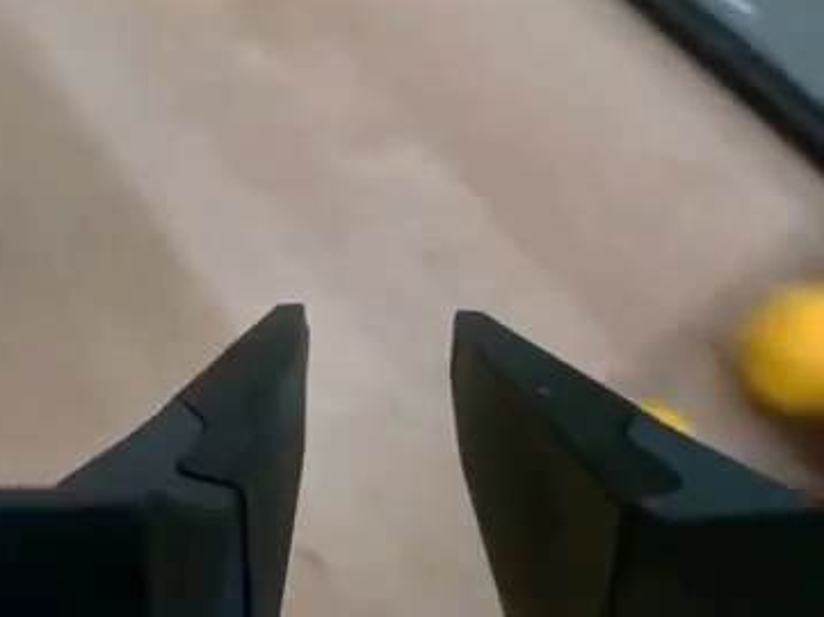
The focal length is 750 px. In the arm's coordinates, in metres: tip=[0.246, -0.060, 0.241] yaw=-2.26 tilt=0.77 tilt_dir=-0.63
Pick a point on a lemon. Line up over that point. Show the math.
Lemon: pixel (822, 355)
Where the gripper would land: (377, 470)
Gap right in the image: about 0.187 m
Gap up in the image: about 0.041 m
Image right, in the arm's axes = (cos(yaw), sin(yaw)) = (cos(-2.26), sin(-2.26)) = (-0.636, -0.772)
Image up, in the arm's axes = (-sin(yaw), cos(yaw)) = (0.772, -0.636)
Move = gap right * image right + gap up * image up = 0.187 * (-0.636, -0.772) + 0.041 * (0.772, -0.636) = (-0.087, -0.170) m
New position = tip + move = (0.246, -0.060) + (-0.087, -0.170) = (0.159, -0.230) m
Length of the move = sqrt((-0.087)^2 + (-0.170)^2) = 0.191 m
Lined up before moving (within 0.02 m)? 0.191 >= 0.02, so no
